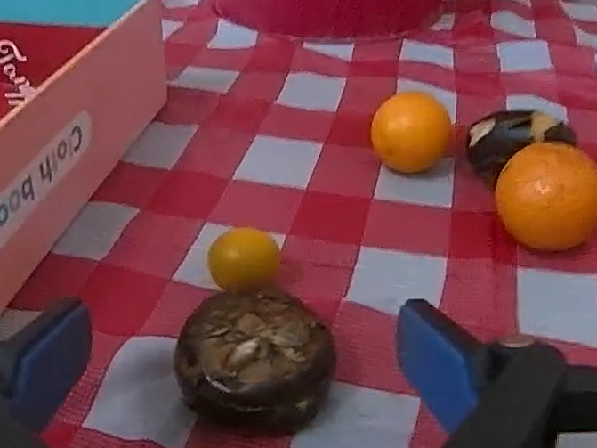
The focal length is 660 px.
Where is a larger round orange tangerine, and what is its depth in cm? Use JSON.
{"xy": [552, 186], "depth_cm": 20.1}
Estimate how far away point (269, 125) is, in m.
0.302
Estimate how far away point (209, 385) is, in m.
0.154
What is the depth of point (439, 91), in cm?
32.3
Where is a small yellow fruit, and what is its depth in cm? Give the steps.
Position in the image: (246, 255)
Edges: (207, 259), (279, 259)
Apparent span = 279 - 207 = 72 px
True span ≈ 2.2 cm
Depth = focal length × true span / apparent span = 660 × 2.2 / 72 = 20.2 cm
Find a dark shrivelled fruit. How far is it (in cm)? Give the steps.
Position in the image: (255, 359)
Edges: (179, 338), (331, 379)
Apparent span = √((331 - 179)² + (379 - 338)²) = 157 px
True span ≈ 4.0 cm
Depth = focal length × true span / apparent span = 660 × 4.0 / 157 = 16.8 cm
